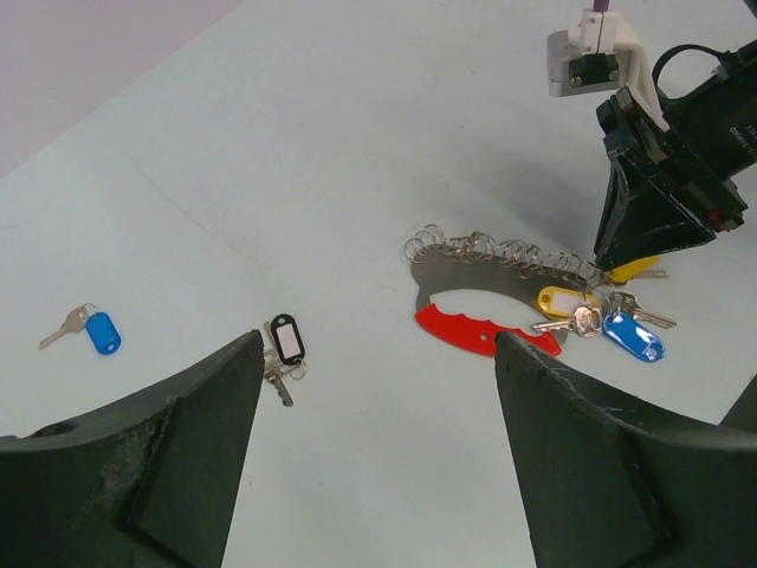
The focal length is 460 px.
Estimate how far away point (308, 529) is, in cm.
33.2
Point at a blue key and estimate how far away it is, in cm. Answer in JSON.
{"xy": [103, 334], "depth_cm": 42.2}
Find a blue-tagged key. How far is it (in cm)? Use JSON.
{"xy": [621, 328], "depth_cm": 35.8}
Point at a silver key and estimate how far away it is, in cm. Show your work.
Pixel: (584, 322)
Opposite edges: (547, 322), (601, 322)
Size in the image = 601 - 547 = 54 px
Physical size ≈ 4.2 cm
Distance from the camera = focal length × physical size / size in the image = 460 × 4.2 / 54 = 35.8 cm
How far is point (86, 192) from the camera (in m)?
0.507
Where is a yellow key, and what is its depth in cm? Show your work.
Pixel: (629, 271)
Opposite edges: (610, 279), (658, 259)
Size in the image = √((658 - 610)² + (279 - 259)²) = 52 px
Physical size ≈ 4.4 cm
Distance from the camera = focal length × physical size / size in the image = 460 × 4.4 / 52 = 38.9 cm
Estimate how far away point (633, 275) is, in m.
0.374
